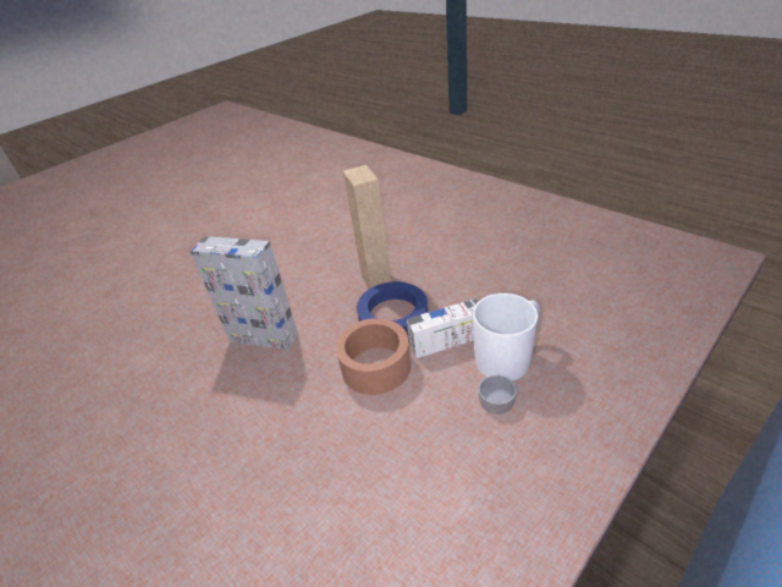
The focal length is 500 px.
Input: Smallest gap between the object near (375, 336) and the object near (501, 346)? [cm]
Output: 8.8
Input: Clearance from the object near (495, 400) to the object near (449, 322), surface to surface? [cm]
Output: 8.6
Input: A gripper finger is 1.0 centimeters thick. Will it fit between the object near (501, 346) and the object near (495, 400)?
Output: no
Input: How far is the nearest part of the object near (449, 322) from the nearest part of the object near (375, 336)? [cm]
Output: 0.9
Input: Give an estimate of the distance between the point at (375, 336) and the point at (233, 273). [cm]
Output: 21.7
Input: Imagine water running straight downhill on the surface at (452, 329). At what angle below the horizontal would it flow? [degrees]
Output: 90
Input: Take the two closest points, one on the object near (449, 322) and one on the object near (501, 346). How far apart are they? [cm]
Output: 1.2
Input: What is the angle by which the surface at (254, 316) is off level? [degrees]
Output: 90
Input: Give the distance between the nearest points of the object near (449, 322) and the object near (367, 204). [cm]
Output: 13.6
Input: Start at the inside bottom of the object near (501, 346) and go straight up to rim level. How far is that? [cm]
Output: 8.6
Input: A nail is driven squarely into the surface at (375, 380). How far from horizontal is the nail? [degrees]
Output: 0
